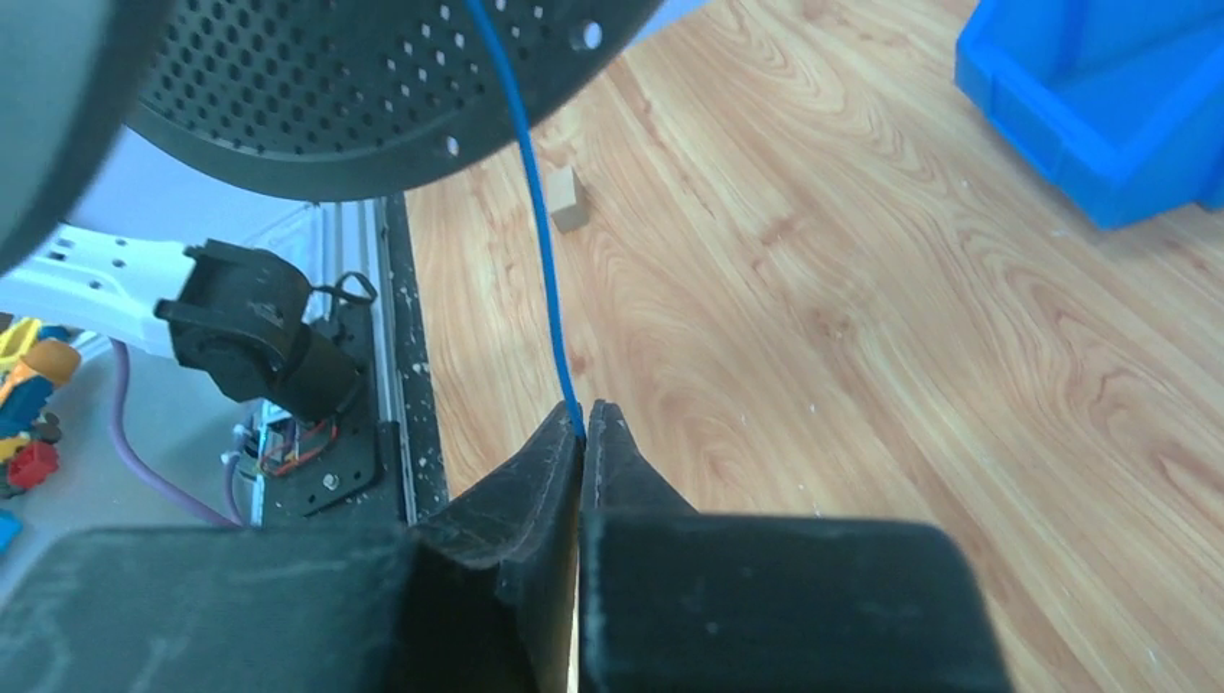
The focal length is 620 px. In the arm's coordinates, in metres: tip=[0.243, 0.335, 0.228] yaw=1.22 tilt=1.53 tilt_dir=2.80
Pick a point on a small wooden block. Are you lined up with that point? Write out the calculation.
Small wooden block: pixel (563, 186)
Spot straight below the gripper: (749, 620)
Error right in the image ~ -0.100 m
Error up in the image ~ 0.338 m
Image right, in the arm's axes = (cos(yaw), sin(yaw)) = (cos(1.22), sin(1.22)) = (0.344, 0.939)
Image up, in the arm's axes = (-sin(yaw), cos(yaw)) = (-0.939, 0.344)
Move = error right * image right + error up * image up = -0.100 * (0.344, 0.939) + 0.338 * (-0.939, 0.344) = (-0.352, 0.022) m
Goal = tip + move = (0.243, 0.335) + (-0.352, 0.022) = (-0.109, 0.357) m
Distance to move = sqrt((-0.352)**2 + 0.022**2) = 0.353 m
Lined up (within 0.02 m)? 0.353 >= 0.02, so no
